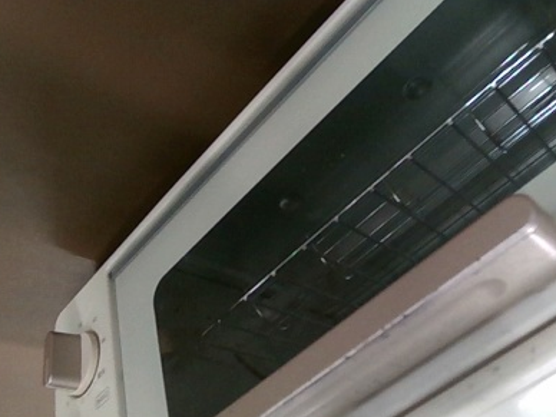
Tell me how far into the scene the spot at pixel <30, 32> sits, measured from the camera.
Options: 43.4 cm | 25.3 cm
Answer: 25.3 cm
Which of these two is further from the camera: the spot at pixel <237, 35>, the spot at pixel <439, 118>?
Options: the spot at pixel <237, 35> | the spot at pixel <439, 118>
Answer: the spot at pixel <237, 35>
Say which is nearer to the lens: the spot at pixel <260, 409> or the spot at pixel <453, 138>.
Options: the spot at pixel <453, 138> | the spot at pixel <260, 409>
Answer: the spot at pixel <260, 409>
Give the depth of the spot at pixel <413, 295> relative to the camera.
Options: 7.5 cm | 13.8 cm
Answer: 13.8 cm
